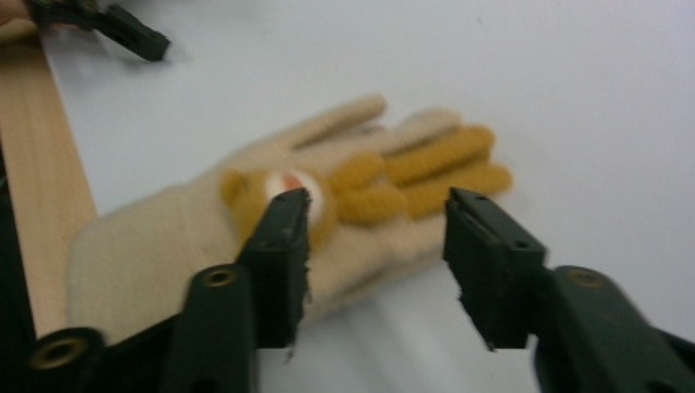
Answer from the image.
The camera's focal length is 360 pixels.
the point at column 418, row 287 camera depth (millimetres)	177
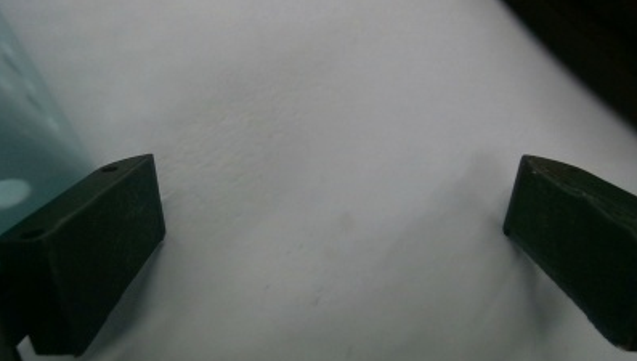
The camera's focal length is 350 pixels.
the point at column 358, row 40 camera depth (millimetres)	124
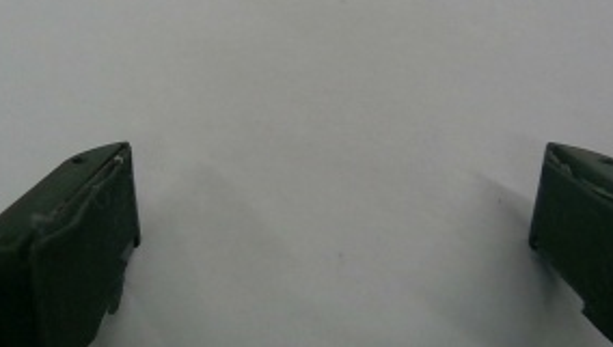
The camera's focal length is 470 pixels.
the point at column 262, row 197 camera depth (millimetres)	109
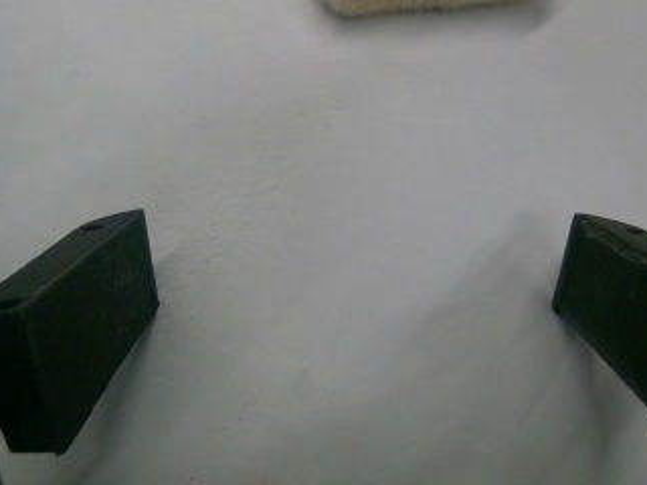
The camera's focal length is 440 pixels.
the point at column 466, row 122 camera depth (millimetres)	121
